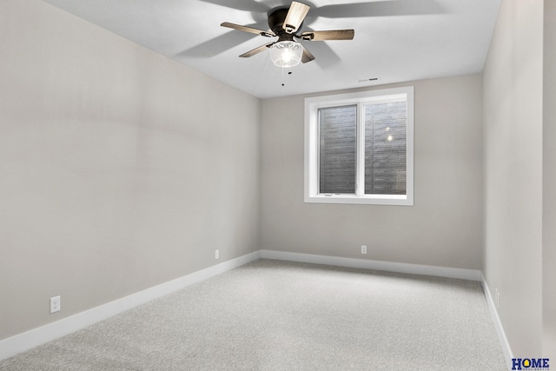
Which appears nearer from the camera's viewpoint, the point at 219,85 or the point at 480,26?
the point at 480,26

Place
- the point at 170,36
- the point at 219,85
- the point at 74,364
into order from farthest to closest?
the point at 219,85 > the point at 170,36 > the point at 74,364

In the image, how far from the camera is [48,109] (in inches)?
104

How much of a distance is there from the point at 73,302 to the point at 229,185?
7.99 ft

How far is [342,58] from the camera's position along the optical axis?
12.3ft

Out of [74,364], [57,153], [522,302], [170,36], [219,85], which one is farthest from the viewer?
[219,85]

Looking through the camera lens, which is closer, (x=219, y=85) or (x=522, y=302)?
(x=522, y=302)

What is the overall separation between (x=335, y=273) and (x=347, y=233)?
2.14ft

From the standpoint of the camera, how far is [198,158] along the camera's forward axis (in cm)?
424

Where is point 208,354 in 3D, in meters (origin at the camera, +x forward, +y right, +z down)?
(2.41, -0.48, 1.17)

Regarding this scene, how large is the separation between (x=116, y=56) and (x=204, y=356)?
269cm

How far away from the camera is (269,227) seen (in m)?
5.55

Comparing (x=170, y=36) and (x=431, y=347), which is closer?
(x=431, y=347)

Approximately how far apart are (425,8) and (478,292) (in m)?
2.93

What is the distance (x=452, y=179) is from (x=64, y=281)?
4294 millimetres

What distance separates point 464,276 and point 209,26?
13.3ft

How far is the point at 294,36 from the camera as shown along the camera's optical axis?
9.20 feet

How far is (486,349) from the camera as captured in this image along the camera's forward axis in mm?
2488

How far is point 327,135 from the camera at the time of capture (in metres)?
5.39

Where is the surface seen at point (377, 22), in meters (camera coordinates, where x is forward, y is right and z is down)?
(2.94, 0.84, -1.37)

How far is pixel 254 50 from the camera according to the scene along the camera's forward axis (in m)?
3.02

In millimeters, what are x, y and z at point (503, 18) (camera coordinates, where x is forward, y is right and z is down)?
(2527, 1633, -1208)

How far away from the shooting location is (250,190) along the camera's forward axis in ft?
17.5
